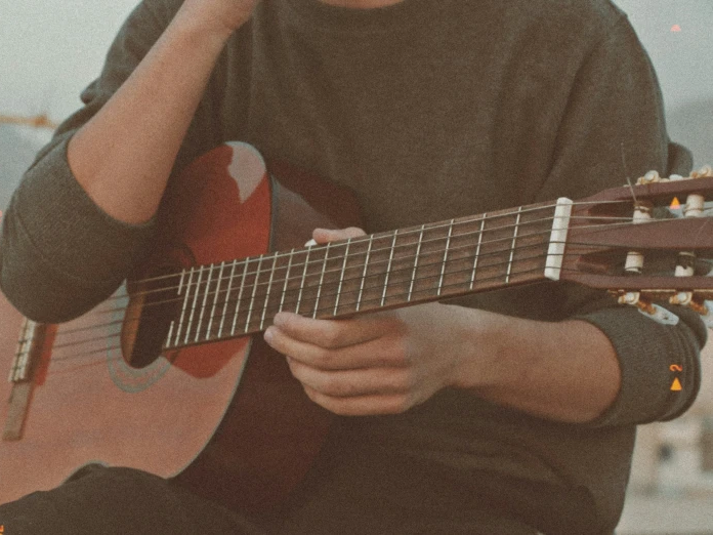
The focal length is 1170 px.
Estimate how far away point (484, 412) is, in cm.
128.1
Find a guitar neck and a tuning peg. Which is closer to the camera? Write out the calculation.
Guitar neck: at (371, 274), depth ≈ 114.8 cm
Tuning peg: at (648, 309), depth ≈ 100.6 cm
Compare the depths: 100.6 < 114.8
Answer: tuning peg
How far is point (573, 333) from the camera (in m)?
1.195
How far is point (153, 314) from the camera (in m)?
1.401
